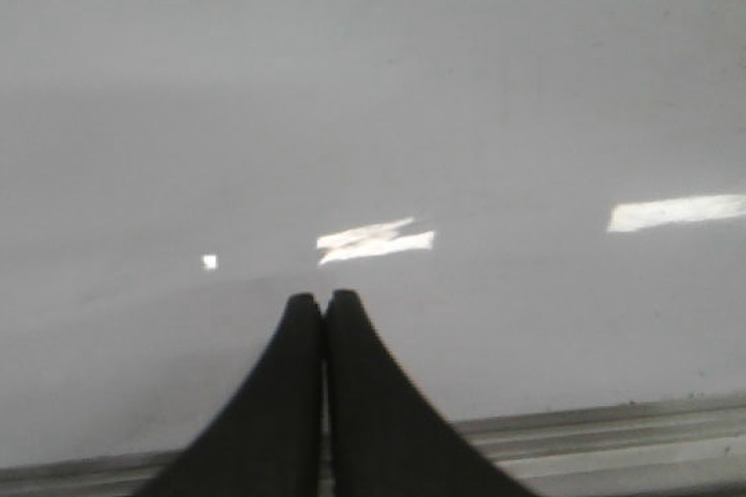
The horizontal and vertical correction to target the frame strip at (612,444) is 65 mm to the right and 41 mm down.
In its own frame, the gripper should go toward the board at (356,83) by 9 mm to the right and 32 mm up.
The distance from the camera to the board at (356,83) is 163 mm.
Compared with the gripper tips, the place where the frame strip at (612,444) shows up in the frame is lower.
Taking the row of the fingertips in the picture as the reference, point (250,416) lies below it.
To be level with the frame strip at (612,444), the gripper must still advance 18 mm.
